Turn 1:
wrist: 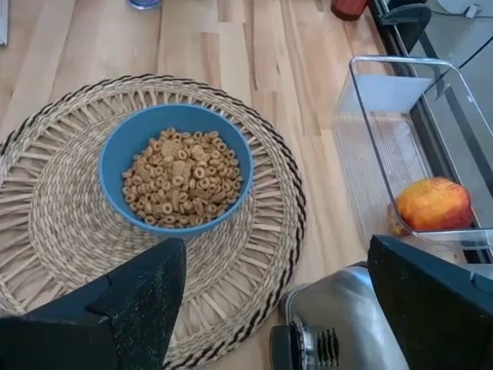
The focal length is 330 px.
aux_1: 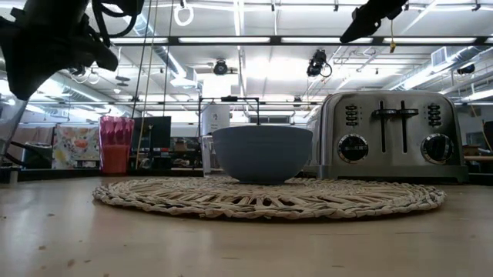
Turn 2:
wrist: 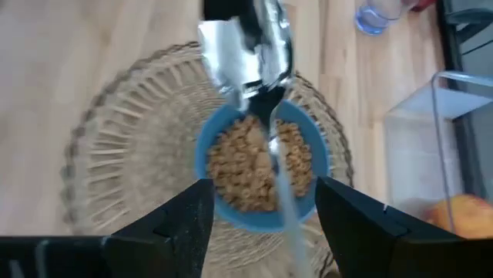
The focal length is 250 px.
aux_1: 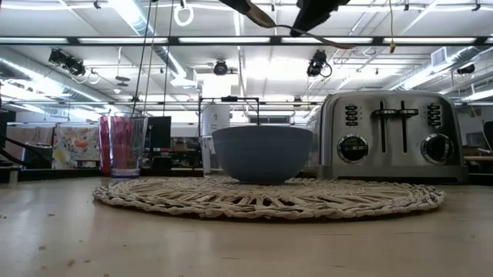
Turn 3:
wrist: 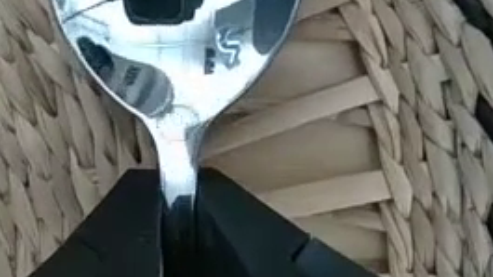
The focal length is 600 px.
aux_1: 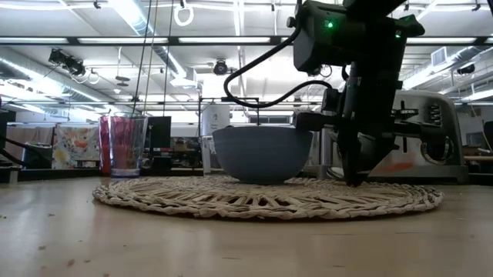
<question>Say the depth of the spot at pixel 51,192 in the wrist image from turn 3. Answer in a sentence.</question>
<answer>Seen from the camera, the spot at pixel 51,192 in the wrist image from turn 3 lies at a depth of 4.3 inches.</answer>
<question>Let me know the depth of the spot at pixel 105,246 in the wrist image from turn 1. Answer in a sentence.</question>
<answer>The scene depth at the spot at pixel 105,246 in the wrist image from turn 1 is 14.0 inches.</answer>
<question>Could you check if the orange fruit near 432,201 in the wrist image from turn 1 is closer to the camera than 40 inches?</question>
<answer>Yes</answer>
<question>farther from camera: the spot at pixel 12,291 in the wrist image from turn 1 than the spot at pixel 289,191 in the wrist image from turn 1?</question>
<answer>No</answer>
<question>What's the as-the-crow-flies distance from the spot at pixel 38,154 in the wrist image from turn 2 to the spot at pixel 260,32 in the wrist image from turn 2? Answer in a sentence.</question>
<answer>The straight-line distance between the spot at pixel 38,154 in the wrist image from turn 2 and the spot at pixel 260,32 in the wrist image from turn 2 is 12.7 inches.</answer>
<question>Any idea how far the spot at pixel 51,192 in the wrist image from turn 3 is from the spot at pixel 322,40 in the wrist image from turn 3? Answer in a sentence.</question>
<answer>Measured in 3D, the distance from the spot at pixel 51,192 in the wrist image from turn 3 to the spot at pixel 322,40 in the wrist image from turn 3 is 2.2 inches.</answer>
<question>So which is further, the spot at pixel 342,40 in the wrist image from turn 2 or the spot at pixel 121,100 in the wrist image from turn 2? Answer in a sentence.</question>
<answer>Of the spot at pixel 342,40 in the wrist image from turn 2 and the spot at pixel 121,100 in the wrist image from turn 2, the camera is farther from the spot at pixel 342,40 in the wrist image from turn 2.</answer>
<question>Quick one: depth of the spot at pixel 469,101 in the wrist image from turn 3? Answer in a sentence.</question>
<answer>The depth of the spot at pixel 469,101 in the wrist image from turn 3 is 4.5 inches.</answer>
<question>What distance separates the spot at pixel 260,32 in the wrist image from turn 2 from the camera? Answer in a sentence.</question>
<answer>From the lens, the spot at pixel 260,32 in the wrist image from turn 2 is about 4.6 inches away.</answer>
